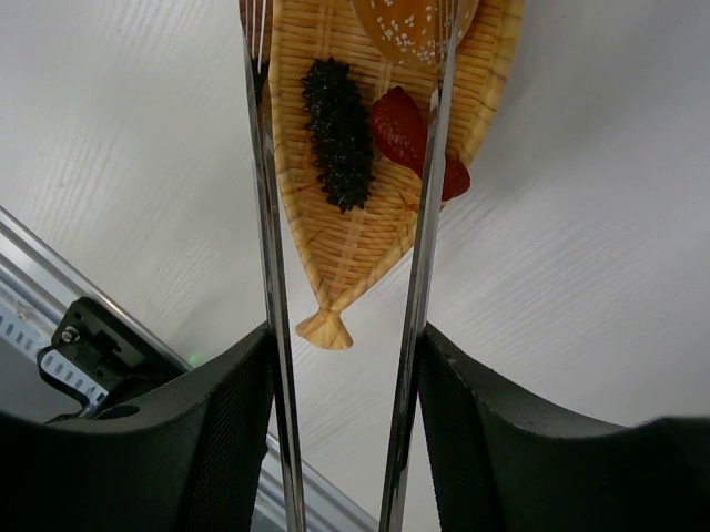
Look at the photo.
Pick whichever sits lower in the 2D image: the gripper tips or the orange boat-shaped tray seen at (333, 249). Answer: The gripper tips are lower in the 2D image.
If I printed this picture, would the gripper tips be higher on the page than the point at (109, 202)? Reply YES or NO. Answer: NO.
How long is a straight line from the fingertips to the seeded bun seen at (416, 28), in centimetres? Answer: The gap is 12 centimetres.
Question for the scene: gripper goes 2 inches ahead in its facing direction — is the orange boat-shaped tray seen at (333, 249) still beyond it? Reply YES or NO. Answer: YES
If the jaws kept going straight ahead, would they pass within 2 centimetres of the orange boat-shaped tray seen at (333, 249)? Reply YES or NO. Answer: NO
